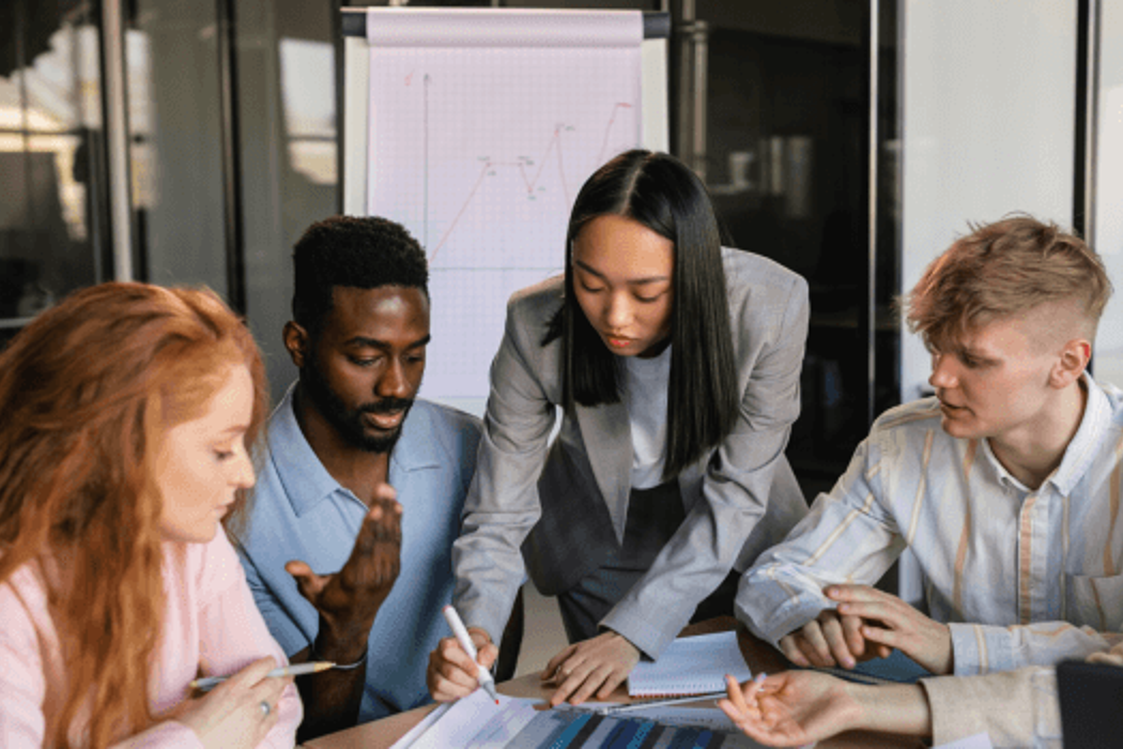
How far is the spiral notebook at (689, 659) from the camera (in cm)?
155.5
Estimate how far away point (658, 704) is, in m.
1.423
